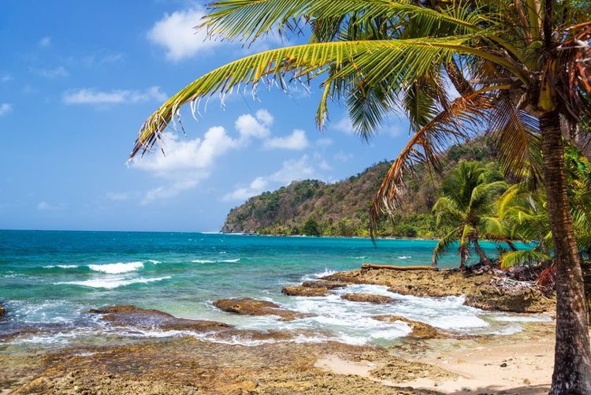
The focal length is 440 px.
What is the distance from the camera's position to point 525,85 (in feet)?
13.5

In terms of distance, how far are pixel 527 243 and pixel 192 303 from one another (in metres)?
12.7

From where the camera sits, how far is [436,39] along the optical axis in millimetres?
4016

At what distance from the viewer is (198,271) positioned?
29234 mm

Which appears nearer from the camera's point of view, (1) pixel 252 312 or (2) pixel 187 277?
(1) pixel 252 312

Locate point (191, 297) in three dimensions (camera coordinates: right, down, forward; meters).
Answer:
(-4.18, 4.01, 17.56)

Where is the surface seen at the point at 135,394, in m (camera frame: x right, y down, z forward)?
(-2.28, 2.81, 6.25)

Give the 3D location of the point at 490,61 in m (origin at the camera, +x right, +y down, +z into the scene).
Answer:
(2.32, -1.62, 5.22)

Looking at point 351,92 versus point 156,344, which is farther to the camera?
point 156,344

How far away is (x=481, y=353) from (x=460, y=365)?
3.99 feet

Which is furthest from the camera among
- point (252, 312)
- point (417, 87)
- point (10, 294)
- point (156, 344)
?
point (10, 294)

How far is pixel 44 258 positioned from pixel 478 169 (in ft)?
125

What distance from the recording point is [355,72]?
4.58 meters

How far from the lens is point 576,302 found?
4.23 metres

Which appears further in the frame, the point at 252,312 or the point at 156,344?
the point at 252,312

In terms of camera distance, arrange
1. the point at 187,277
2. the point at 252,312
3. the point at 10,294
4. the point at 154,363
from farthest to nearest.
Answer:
the point at 187,277, the point at 10,294, the point at 252,312, the point at 154,363

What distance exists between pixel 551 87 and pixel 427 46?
1111 millimetres

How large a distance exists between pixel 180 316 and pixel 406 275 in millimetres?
13407

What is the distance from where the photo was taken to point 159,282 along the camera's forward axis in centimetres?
2320

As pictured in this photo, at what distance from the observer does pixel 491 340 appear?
32.6ft

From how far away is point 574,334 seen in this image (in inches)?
165

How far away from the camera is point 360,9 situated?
413 centimetres

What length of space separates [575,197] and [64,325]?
12.1 metres
